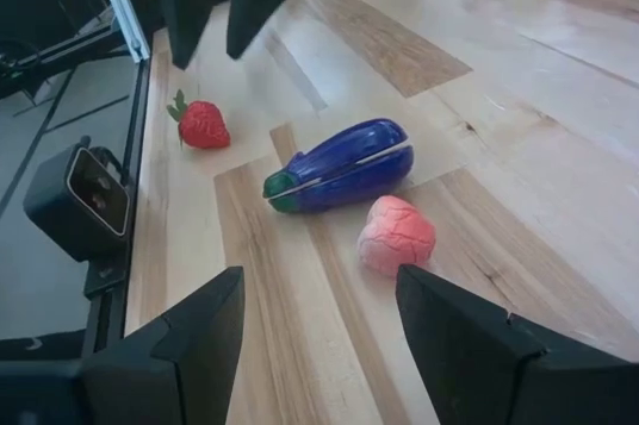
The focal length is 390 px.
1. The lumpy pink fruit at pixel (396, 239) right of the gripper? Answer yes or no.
yes
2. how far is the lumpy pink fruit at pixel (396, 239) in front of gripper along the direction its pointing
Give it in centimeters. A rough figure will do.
3
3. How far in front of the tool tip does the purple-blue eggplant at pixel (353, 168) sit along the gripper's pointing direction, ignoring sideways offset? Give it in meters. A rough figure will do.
0.08
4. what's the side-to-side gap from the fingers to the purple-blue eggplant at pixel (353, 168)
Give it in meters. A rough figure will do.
right: 0.02
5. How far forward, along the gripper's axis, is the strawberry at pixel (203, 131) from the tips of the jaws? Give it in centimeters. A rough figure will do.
17
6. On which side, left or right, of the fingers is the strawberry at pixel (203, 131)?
left
